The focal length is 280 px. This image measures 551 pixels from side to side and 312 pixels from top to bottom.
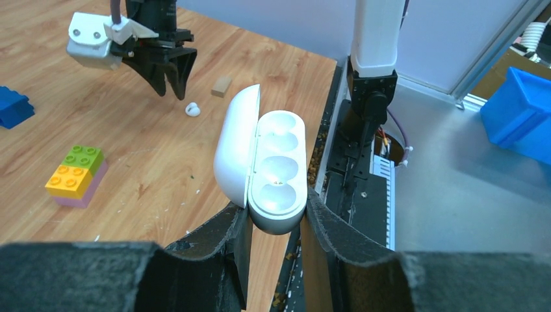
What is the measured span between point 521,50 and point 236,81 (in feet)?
5.81

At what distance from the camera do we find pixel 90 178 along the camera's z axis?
0.33 m

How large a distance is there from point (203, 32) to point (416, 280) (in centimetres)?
71.8

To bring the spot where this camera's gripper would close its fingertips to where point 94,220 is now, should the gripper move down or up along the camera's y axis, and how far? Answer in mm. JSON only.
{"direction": "down", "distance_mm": 56}

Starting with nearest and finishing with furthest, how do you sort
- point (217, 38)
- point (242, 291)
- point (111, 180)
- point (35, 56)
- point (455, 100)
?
point (242, 291) < point (111, 180) < point (35, 56) < point (217, 38) < point (455, 100)

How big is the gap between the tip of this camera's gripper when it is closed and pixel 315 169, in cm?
31.7

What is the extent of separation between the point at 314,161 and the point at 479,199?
0.30m

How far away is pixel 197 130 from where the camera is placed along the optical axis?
452mm

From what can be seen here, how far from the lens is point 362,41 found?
364 mm

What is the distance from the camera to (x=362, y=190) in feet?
1.45

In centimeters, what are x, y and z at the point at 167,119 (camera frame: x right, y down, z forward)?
(-18.2, -6.3, 45.3)

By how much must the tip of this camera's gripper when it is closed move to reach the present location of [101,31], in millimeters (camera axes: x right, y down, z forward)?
(-168, -138, 113)

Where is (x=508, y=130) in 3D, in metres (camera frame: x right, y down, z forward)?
(0.473, -0.059, 0.577)

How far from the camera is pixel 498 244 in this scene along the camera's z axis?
0.43 metres

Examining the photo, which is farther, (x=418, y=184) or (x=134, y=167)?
(x=418, y=184)

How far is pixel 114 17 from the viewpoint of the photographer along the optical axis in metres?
0.25

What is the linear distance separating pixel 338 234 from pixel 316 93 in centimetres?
53.3

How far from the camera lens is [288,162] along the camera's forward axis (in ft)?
0.40

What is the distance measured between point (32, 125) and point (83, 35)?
8.69 inches

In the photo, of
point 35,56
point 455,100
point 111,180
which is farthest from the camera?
point 455,100

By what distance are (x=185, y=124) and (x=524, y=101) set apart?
2.090ft

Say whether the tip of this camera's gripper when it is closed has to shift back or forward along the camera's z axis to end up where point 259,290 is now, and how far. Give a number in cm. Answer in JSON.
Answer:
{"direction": "forward", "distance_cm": 16.8}

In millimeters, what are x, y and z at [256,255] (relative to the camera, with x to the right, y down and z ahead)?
(-29, 119, 343)

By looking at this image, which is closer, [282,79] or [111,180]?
[111,180]

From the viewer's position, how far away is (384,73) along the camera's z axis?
1.280ft

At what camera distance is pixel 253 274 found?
1.077 feet
